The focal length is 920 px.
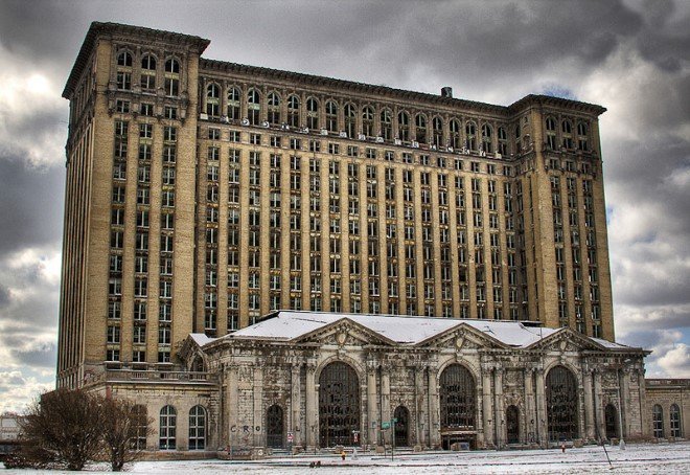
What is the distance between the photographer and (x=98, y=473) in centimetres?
7062

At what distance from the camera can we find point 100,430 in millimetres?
76875

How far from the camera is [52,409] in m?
76.9

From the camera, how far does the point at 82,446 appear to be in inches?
3012

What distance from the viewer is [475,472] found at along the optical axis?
65250mm

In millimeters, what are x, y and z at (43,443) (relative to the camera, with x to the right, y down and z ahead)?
(-24967, 17005, 76188)

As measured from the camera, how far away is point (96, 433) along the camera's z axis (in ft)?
253

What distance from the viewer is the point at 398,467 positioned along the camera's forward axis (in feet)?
247

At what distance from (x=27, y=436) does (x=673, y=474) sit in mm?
51471

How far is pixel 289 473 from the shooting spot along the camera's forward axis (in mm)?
68062

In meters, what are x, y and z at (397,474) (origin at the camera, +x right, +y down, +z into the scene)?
(3.73, 16.74, 65.06)

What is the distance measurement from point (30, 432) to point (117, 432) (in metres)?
7.04

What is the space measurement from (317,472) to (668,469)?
83.3ft

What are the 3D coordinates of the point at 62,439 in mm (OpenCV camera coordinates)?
(-23447, 16773, 76312)

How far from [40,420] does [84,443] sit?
13.3 ft

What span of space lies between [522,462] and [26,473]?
3978cm

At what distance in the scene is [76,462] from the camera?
7600 centimetres

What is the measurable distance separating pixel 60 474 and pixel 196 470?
1083 cm
